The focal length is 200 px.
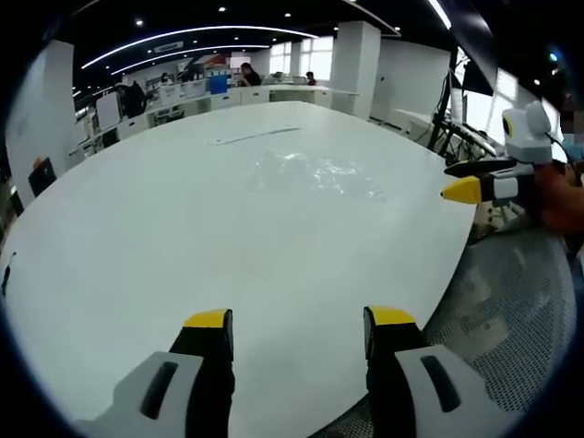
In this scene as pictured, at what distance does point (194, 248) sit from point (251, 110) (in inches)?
34.94

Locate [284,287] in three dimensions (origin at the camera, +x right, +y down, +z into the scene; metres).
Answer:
(-0.008, 0.071, 0.195)

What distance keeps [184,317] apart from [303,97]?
11.238 ft

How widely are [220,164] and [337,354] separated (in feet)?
1.331

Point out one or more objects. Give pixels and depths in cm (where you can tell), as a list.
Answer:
- mesh chair seat [513,302]
- bag [319,171]: 38.3 cm
- table [162,219]: 26.0 cm

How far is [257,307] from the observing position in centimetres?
17.6

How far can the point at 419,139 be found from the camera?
1699mm

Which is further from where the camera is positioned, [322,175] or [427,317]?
[322,175]

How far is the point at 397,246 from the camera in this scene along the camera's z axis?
9.49 inches

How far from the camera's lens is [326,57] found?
380.1 cm

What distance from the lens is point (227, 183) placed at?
0.338m

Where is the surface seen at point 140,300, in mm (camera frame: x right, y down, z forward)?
(-177, 93, 160)

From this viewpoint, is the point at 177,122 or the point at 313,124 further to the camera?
the point at 177,122

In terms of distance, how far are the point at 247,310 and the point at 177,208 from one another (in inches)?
8.26

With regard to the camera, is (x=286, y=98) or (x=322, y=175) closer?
(x=322, y=175)

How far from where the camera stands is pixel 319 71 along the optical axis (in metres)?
4.180

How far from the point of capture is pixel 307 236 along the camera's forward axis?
25.1cm

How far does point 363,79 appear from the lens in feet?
10.939
